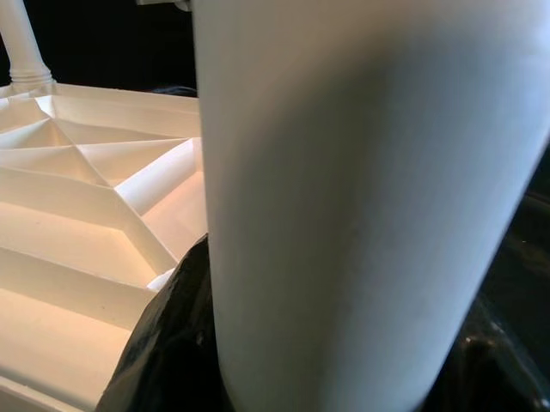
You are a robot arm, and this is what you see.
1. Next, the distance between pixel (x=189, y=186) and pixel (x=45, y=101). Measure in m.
0.272 m
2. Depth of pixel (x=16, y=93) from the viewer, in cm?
42.1 cm
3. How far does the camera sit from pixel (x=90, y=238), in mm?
195 mm
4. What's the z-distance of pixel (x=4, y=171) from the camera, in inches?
9.5 in
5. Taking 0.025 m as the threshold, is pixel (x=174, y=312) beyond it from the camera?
yes
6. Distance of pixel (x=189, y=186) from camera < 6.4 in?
no
